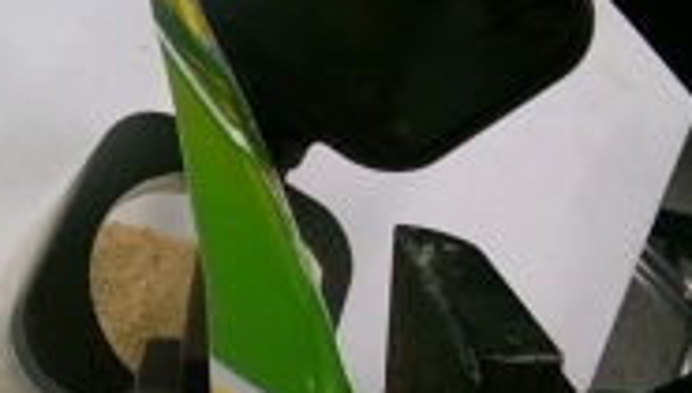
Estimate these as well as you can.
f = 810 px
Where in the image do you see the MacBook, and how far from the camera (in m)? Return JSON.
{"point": null, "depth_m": null}
depth of the spot at pixel (57,391)
(Unit: m) Return JSON.
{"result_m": 0.166}
Estimate how far from the lens the spot at pixel (581,275) is. (Unit: m) Return JSON.
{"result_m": 0.391}
Does this frame include the container? Return JSON.
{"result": true}
